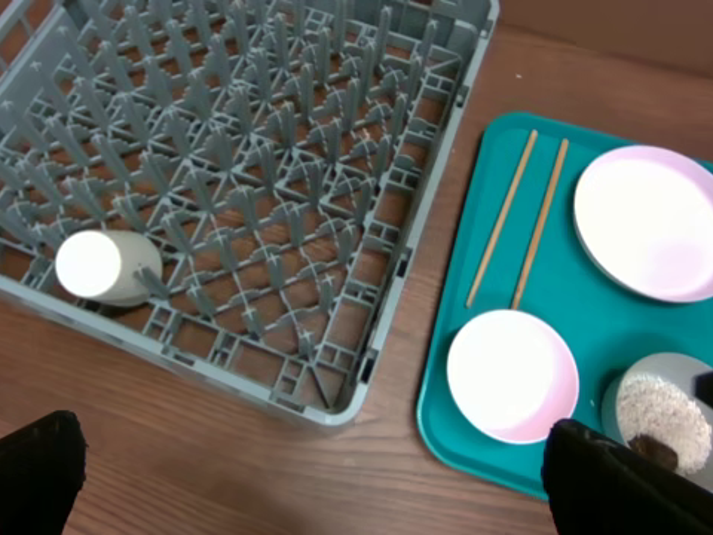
Find: distance between gripper tips and the white cup at (106, 268). Use cm. Answer in JSON. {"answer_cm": 35.7}
